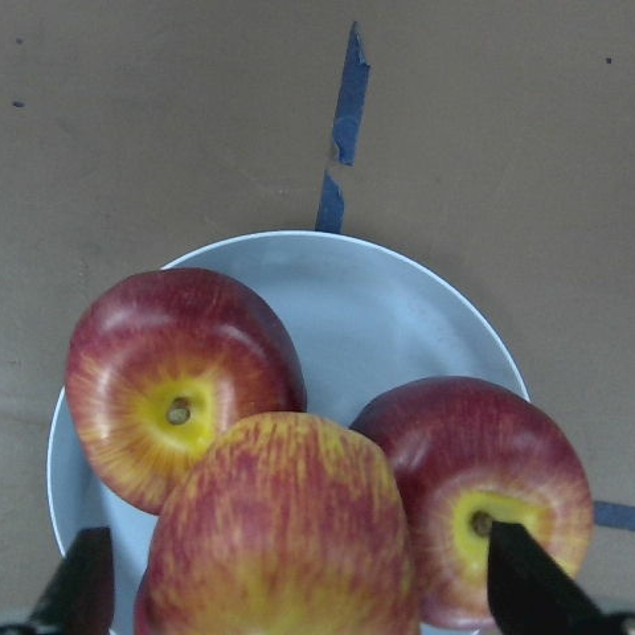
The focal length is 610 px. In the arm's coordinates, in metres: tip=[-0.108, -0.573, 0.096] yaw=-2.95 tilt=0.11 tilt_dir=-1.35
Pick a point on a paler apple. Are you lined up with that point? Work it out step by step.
Paler apple: at (282, 528)
Where the gripper would land: (297, 540)
Gap right in the picture ≈ -0.005 m
Gap up in the picture ≈ 0.017 m
Picture right, in the arm's axes = (cos(yaw), sin(yaw)) = (cos(-2.95), sin(-2.95)) = (-0.982, -0.190)
Picture up, in the arm's axes = (-sin(yaw), cos(yaw)) = (0.190, -0.982)
Move = gap right * picture right + gap up * picture up = -0.005 * (-0.982, -0.190) + 0.017 * (0.190, -0.982) = (0.008, -0.016) m
New position = tip + move = (-0.108, -0.573) + (0.008, -0.016) = (-0.100, -0.589) m
Distance to move = sqrt(0.008^2 + (-0.016)^2) = 0.018 m
Lined up (within 0.02 m)? 0.018 < 0.02, so yes
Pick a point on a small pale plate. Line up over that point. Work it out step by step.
Small pale plate: at (381, 306)
Where the gripper would land: (297, 540)
Gap right in the picture ≈ 0.037 m
Gap up in the picture ≈ 0.062 m
Picture right, in the arm's axes = (cos(yaw), sin(yaw)) = (cos(-2.95), sin(-2.95)) = (-0.982, -0.190)
Picture up, in the arm's axes = (-sin(yaw), cos(yaw)) = (0.190, -0.982)
Move = gap right * picture right + gap up * picture up = 0.037 * (-0.982, -0.190) + 0.062 * (0.190, -0.982) = (-0.025, -0.068) m
New position = tip + move = (-0.108, -0.573) + (-0.025, -0.068) = (-0.133, -0.641) m
Distance to move = sqrt((-0.025)^2 + (-0.068)^2) = 0.072 m
Lined up already (within 0.02 m)? 0.072 >= 0.02, so no
